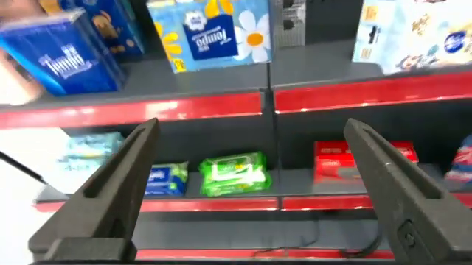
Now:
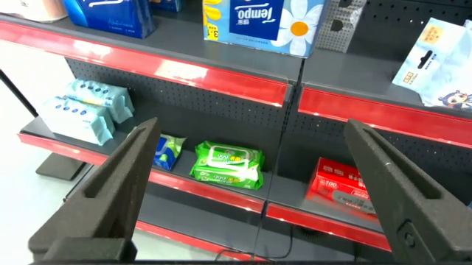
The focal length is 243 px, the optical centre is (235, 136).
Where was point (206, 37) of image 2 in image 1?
[175, 71]
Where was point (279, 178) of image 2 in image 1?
[285, 172]
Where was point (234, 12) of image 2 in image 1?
[192, 43]
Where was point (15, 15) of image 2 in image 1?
[1, 104]
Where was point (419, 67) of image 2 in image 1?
[370, 42]
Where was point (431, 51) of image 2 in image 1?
[375, 27]
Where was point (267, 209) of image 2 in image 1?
[283, 203]
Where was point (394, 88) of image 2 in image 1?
[355, 66]
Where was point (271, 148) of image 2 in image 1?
[269, 146]
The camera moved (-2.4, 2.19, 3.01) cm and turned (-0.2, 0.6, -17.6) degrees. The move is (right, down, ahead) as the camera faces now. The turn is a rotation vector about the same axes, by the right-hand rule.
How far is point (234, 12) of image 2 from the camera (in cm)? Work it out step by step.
Match in image 1: (192, 43)
Lens distortion: small
Corrected for the turn = (192, 43) rotated by (0.2, -0.6, 17.6) degrees = (220, 33)
Disparity in y = 33 - 12 = 21 px
Pixels from centre = 33 - 136 = -103 px
Depth = (focal length * move down - pixels from centre * move ahead) / disparity = (243 * 2.19 - (-103) * 3.01) / 21 = (532.17 - (-310.03)) / 21 = 842.2 / 21 = 40.1 cm
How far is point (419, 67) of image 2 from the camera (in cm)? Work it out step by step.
Match in image 1: (370, 42)
Lens distortion: small
Corrected for the turn = (370, 42) rotated by (0.2, -0.6, 17.6) degrees = (389, 86)
Disparity in x = 389 - 419 = -30 px
Pixels from centre = 389 - 235 = 154 px
Depth = (focal length * move right - pixels from centre * move ahead) / disparity = (243 * (-2.4) - 154 * 3.01) / (-30) = (-583.2 - 463.54) / (-30) = -1046.74 / (-30) = 34.9 cm
